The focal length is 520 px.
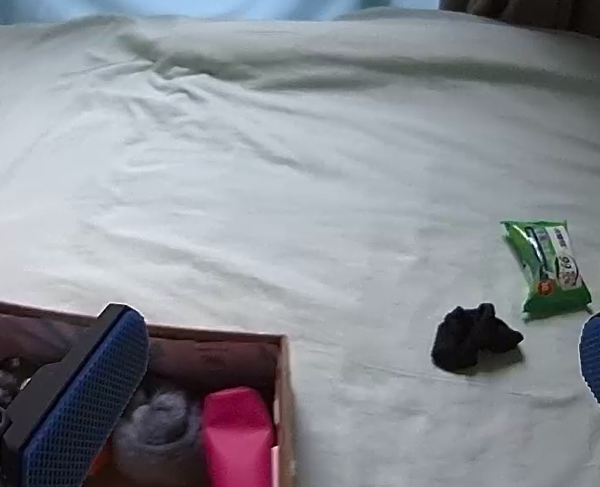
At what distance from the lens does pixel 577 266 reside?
20.07 inches

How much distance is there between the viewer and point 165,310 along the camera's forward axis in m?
0.508

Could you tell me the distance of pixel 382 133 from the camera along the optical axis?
64.4 cm

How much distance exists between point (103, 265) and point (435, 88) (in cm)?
48.9

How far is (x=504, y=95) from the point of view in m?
0.664

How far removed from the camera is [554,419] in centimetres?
41.5

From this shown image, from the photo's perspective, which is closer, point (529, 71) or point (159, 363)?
point (159, 363)

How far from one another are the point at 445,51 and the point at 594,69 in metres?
0.245

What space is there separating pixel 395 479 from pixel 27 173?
0.583 m

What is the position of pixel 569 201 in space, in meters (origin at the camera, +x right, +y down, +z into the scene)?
(0.324, -0.045, 0.564)

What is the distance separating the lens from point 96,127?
682 millimetres

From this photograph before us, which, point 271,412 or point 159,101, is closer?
point 271,412

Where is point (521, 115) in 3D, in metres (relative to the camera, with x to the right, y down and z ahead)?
(0.302, -0.172, 0.645)

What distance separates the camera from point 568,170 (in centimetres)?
59.3

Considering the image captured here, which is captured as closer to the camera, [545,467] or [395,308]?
[545,467]

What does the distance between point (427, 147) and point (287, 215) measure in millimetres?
202

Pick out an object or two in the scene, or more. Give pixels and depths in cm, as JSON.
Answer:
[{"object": "pink pouch", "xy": [241, 444], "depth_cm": 36.1}]

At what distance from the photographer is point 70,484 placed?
84 millimetres
